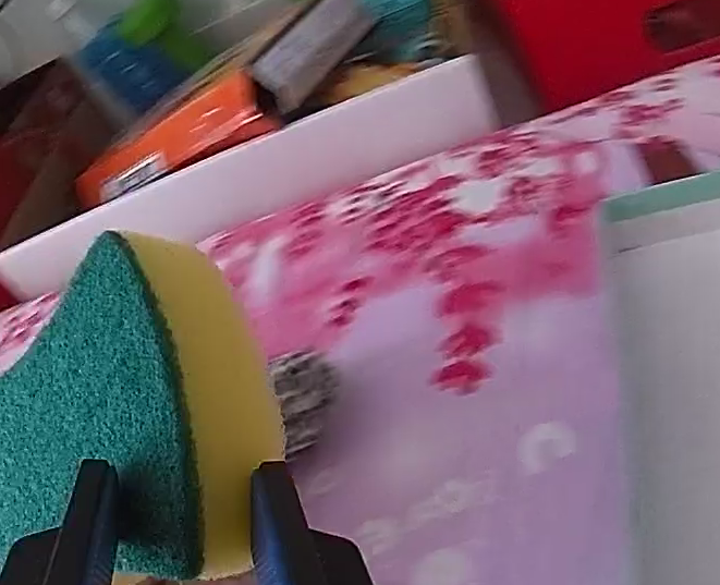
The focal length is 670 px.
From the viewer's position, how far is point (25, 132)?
23.40 inches

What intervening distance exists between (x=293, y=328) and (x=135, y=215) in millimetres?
187

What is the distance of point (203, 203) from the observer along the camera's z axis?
1.505 feet

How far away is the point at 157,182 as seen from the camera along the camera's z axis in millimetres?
455

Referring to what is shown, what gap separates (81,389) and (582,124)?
0.326m

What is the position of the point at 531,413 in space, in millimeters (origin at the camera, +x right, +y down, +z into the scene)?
(70, 47, 262)

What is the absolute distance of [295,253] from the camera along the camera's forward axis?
0.394 meters

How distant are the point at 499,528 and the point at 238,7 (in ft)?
2.017

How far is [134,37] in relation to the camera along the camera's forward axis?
1.996ft

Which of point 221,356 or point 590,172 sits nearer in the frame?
point 221,356

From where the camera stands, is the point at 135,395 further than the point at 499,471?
No

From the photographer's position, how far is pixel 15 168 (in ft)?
1.857

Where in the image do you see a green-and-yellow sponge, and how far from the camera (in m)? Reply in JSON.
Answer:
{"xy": [121, 397], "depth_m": 0.118}

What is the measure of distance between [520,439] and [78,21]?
61.0 centimetres

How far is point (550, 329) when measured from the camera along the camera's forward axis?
11.28 inches

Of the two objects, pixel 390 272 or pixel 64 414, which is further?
pixel 390 272

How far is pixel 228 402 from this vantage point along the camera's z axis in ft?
0.374

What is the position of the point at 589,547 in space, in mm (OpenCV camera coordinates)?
(85, 85, 214)
